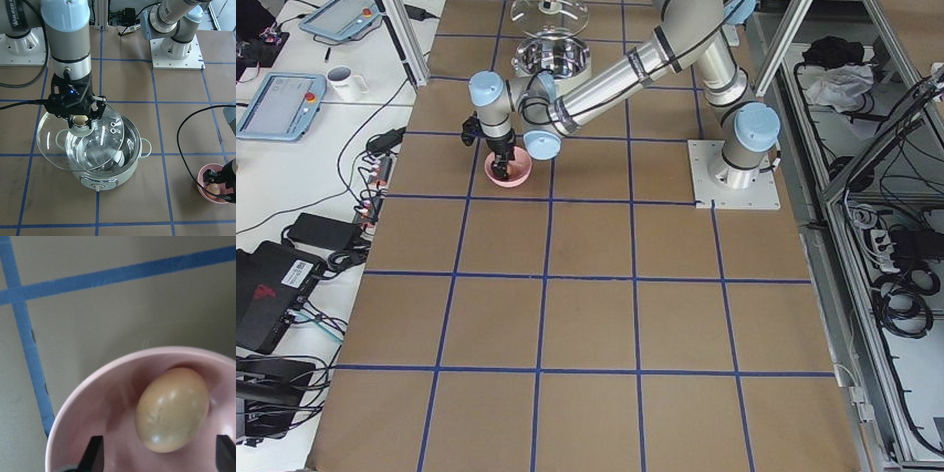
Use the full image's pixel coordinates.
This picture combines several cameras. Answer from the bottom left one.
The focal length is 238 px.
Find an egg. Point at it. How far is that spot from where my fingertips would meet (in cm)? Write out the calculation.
Where the fingertips would meet: at (159, 445), depth ≈ 16.0 cm
Egg: at (172, 410), depth ≈ 14.6 cm
Forward = object depth - fingertip depth = 14.6 - 16.0 = -1.4 cm
Right of the fingertips ≈ 0.7 cm
Down from the fingertips ≈ -2.7 cm
Straight-line distance = √(forward² + right² + down²) = √((-1.4)² + 0.7² + (-2.7)²) = 3.1 cm
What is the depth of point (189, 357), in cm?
13.0
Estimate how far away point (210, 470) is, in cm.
17.1
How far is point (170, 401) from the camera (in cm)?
14.6
